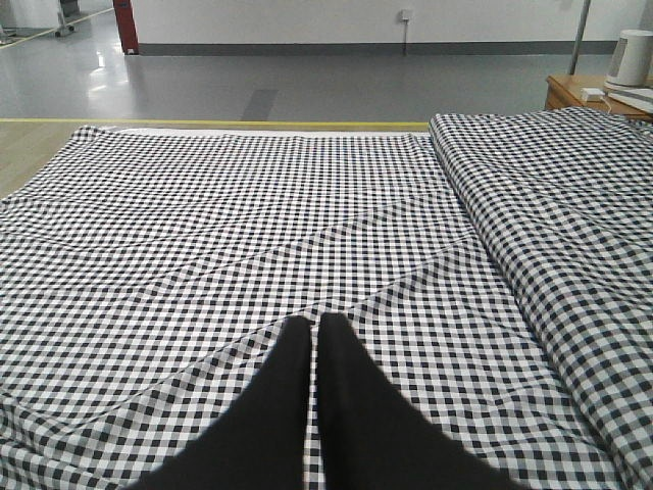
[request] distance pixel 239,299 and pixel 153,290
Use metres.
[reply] Roughly 0.150 m
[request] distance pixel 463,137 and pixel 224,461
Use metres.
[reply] Roughly 1.267 m
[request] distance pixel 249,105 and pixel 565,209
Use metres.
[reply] Roughly 2.837 m
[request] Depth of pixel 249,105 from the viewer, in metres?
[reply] Roughly 3.464 m
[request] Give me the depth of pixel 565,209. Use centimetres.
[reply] Roughly 88.9 cm
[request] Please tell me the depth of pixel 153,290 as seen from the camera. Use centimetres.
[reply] Roughly 84.9 cm
